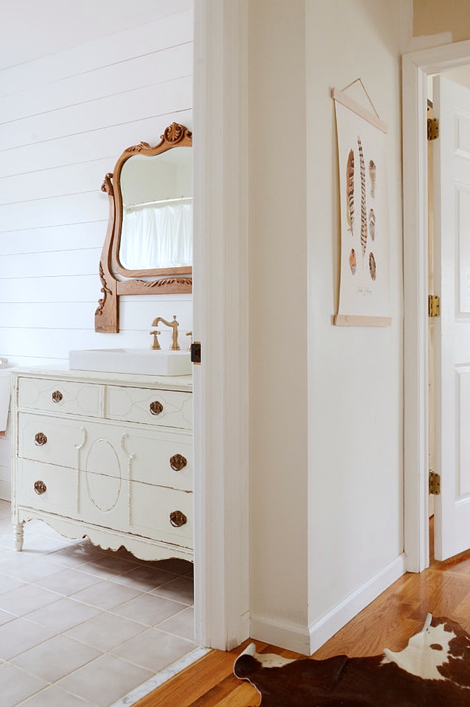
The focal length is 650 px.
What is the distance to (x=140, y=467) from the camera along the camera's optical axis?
101 inches

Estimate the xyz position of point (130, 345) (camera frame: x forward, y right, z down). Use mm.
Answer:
(3330, -540, -41)

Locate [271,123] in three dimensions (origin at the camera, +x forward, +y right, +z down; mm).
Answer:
(2039, 115, -725)

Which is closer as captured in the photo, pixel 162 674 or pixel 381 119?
pixel 162 674

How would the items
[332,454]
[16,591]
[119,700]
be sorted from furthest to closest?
1. [16,591]
2. [332,454]
3. [119,700]

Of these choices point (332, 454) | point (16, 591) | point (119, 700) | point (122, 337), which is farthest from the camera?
point (122, 337)

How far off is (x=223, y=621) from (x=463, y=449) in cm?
149

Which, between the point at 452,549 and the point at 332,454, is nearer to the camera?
the point at 332,454

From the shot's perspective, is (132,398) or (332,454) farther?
(132,398)

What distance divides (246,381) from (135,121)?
180 cm

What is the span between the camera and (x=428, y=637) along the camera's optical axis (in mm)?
2100

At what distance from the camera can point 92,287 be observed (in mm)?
3469

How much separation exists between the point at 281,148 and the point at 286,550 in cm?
126

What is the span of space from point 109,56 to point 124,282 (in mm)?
1178

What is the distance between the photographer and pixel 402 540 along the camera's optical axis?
2729 millimetres

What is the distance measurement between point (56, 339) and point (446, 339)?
6.84 ft

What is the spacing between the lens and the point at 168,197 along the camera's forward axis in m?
3.13

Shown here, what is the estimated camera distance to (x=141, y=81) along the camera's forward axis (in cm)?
323

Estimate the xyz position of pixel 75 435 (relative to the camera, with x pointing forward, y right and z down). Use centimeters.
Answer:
(276, -68, 35)

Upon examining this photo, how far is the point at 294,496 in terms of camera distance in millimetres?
2025

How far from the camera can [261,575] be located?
6.89ft

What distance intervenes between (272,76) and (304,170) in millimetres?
331

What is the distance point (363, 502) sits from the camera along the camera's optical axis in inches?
93.6
